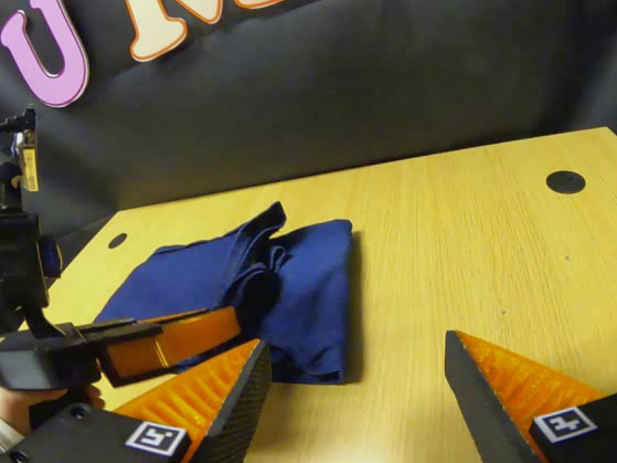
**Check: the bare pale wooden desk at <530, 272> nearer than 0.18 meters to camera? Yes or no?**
No

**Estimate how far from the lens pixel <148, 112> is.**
I'd say 57.5 centimeters.

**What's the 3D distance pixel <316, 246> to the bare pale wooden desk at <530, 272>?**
roughly 24.5 centimeters

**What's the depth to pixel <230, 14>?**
It's 42.0 centimeters away.

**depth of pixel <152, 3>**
Around 40.7 centimeters.

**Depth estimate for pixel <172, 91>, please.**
That's 53.4 centimeters.

